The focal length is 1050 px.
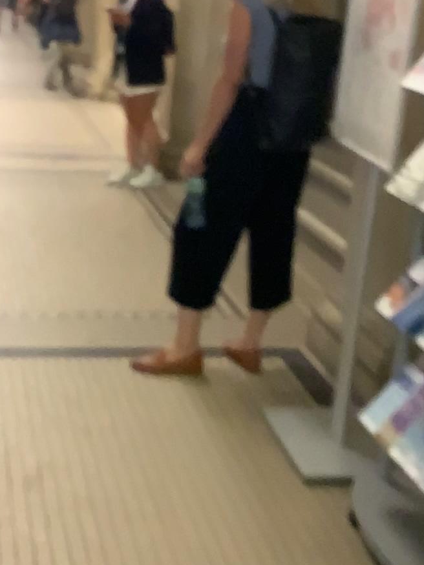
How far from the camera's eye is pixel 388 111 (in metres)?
2.91

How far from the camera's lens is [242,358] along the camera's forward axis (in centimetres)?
400

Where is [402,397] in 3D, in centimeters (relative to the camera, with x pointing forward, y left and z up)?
(283, -50, -30)

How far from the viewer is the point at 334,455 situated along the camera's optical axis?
3.25 m

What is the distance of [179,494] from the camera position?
301 centimetres

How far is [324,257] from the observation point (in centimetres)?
470

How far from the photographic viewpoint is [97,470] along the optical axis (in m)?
3.11

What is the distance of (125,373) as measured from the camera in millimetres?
3853

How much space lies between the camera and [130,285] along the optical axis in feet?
15.9

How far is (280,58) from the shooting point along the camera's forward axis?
3.57m
